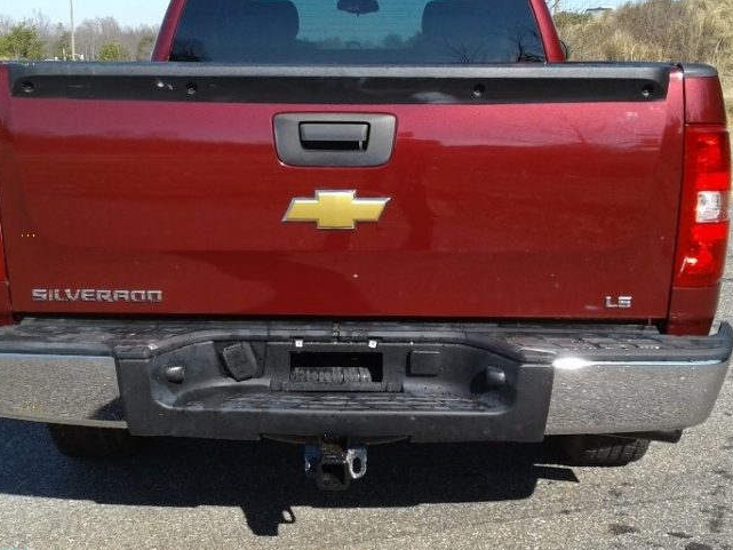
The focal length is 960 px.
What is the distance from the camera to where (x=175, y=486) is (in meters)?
3.68

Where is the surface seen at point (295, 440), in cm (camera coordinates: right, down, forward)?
(-21, 48, 280)

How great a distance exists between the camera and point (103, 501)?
3.55 m

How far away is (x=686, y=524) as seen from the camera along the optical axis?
3.40m

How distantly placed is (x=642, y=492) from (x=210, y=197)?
2.02 m

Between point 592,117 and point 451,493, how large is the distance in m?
1.60

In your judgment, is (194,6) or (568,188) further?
(194,6)

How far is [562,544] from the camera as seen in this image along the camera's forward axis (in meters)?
3.24

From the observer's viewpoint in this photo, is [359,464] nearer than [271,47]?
Yes

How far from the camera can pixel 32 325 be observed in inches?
115

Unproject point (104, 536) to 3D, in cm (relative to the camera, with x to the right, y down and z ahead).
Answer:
(-89, 89, 327)

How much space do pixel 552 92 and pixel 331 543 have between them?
5.39 feet

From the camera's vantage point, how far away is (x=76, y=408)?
2813mm

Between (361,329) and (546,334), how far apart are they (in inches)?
21.5

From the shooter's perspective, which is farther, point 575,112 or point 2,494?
point 2,494

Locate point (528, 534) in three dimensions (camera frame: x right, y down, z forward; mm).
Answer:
(554, 886, 3319)

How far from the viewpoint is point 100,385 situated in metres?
2.76

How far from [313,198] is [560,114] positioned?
2.45ft

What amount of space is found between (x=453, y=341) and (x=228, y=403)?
0.68 metres

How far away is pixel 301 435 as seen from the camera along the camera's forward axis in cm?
275

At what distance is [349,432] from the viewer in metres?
2.72
